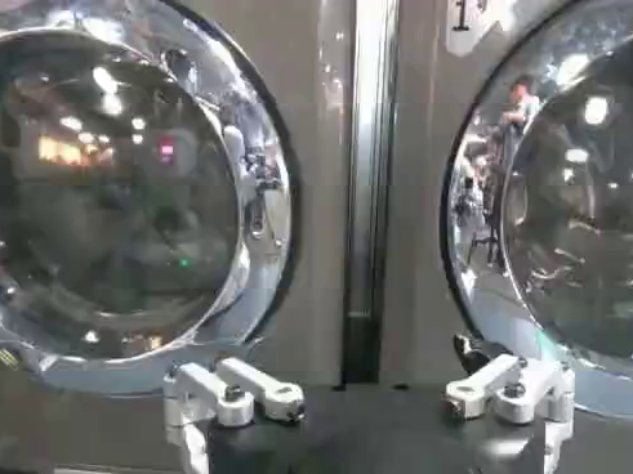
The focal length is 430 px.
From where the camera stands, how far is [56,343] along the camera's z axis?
662mm

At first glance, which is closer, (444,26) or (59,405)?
(444,26)

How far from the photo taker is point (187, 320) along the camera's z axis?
2.134 feet

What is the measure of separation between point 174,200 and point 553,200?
0.527m

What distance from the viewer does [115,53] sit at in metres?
0.553

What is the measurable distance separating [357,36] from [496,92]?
188 mm

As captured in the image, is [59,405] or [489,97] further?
[59,405]

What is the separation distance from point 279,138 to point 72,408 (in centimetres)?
54.8

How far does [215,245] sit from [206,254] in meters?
0.022

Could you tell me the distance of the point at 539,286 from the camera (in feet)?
1.806

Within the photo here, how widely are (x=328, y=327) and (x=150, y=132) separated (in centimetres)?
38.4

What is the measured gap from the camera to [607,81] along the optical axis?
496 millimetres

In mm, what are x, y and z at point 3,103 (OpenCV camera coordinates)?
(-420, -179, 598)

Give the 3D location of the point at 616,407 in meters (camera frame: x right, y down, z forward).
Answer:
(0.407, 0.231, 0.545)

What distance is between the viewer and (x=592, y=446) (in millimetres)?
587

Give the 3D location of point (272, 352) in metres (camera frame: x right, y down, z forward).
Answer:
(-0.067, 0.179, 0.665)

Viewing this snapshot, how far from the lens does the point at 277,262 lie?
59.5 cm

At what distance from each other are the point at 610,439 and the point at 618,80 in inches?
19.48

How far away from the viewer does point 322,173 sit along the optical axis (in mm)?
595

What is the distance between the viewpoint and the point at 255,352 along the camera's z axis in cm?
66.6
